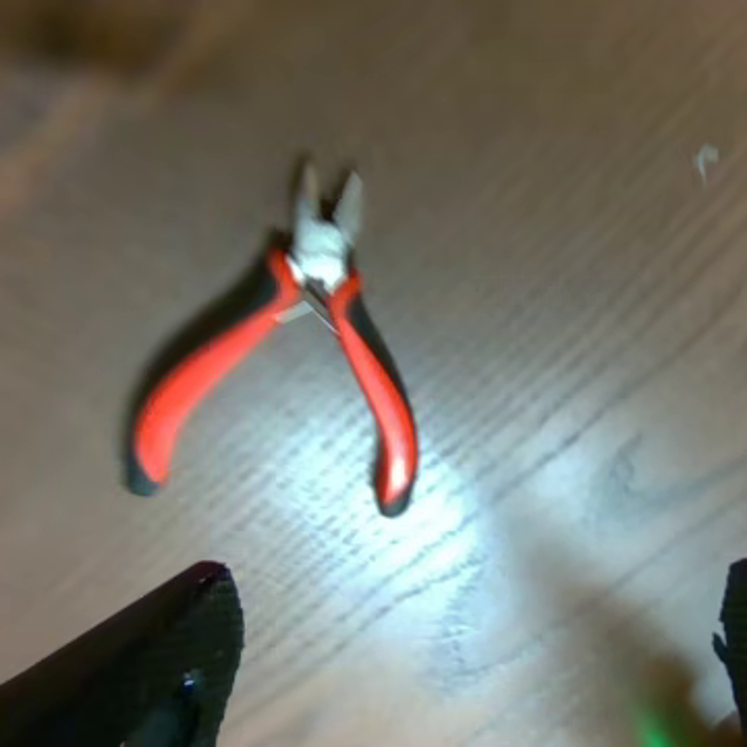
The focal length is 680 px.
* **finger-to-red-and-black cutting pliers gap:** 12.3 cm
